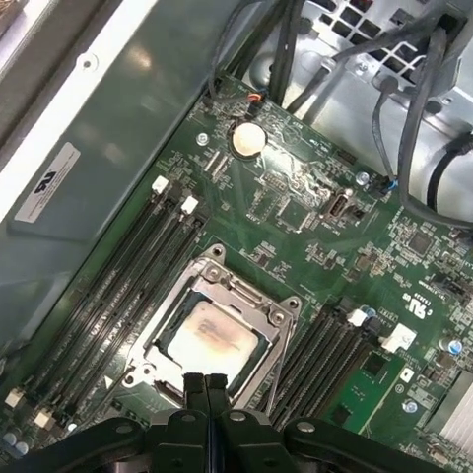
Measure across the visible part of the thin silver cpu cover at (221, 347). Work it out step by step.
Physical span ≈ 7.6 cm
Opposite edges: (158, 305), (264, 376)
Apparent span = sqrt((264 - 158)^2 + (376 - 305)^2) = 128 px
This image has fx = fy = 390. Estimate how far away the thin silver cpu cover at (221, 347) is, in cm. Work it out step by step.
Depth = focal length * physical span / apparent span = 390 * 7.6 / 128 = 23.2 cm
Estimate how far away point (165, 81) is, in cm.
17.4
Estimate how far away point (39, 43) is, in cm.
9.0
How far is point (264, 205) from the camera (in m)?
0.239
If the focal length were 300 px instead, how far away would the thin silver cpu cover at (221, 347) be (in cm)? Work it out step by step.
Depth = focal length * physical span / apparent span = 300 * 7.6 / 128 = 17.8 cm
